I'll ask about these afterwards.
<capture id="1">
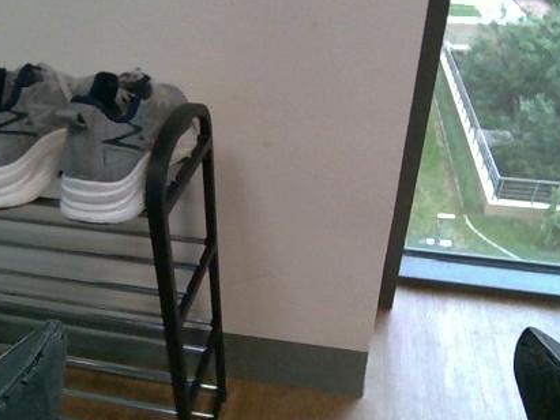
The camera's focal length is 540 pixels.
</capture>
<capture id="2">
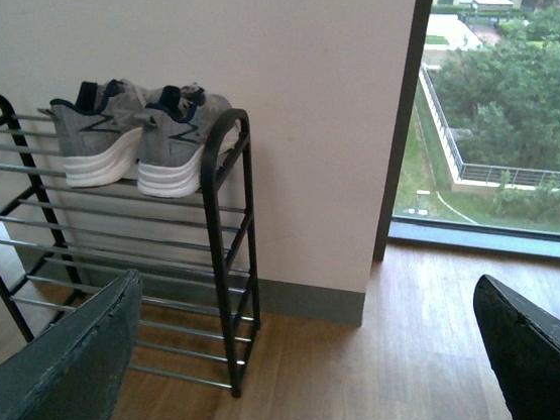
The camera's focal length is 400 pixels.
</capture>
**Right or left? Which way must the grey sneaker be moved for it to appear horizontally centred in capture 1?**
right

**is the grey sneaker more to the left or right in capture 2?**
left

